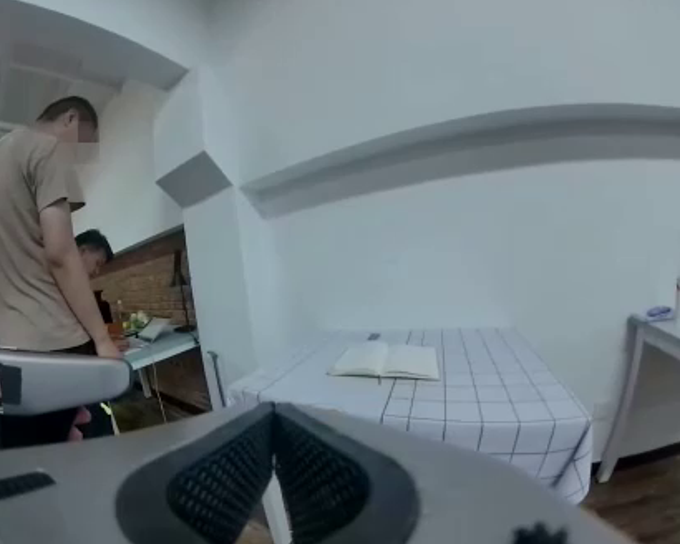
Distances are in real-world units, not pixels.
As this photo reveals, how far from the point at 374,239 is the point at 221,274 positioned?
0.71 metres

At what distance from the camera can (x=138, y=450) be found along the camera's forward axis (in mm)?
48

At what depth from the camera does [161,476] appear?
0.04m

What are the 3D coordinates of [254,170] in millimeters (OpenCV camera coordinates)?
(-363, -459, 1021)

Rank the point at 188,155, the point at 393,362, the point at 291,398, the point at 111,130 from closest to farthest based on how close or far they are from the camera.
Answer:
1. the point at 291,398
2. the point at 393,362
3. the point at 188,155
4. the point at 111,130

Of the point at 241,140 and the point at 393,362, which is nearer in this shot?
the point at 393,362

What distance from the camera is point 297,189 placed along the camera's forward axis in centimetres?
113.4

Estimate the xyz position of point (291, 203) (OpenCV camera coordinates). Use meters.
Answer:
(-0.224, -0.329, 1.152)

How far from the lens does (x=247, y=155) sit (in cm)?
102.6

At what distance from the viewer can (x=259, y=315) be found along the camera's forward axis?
1098 millimetres

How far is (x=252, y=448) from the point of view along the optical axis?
8.5 centimetres

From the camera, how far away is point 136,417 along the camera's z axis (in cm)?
140.1

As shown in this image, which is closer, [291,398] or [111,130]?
[291,398]

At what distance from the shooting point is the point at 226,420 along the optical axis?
8.5 centimetres

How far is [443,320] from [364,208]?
1.811 feet

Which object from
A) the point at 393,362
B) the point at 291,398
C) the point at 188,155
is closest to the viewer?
the point at 291,398

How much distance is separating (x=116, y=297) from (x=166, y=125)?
1844 millimetres

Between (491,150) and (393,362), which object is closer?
(393,362)

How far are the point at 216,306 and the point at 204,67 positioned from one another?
1.21 metres

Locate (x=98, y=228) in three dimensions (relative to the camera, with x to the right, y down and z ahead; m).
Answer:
(-2.228, -0.444, 1.651)

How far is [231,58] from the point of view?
1.01 metres

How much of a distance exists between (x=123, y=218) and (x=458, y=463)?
7.458ft

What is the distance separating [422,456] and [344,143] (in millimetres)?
980
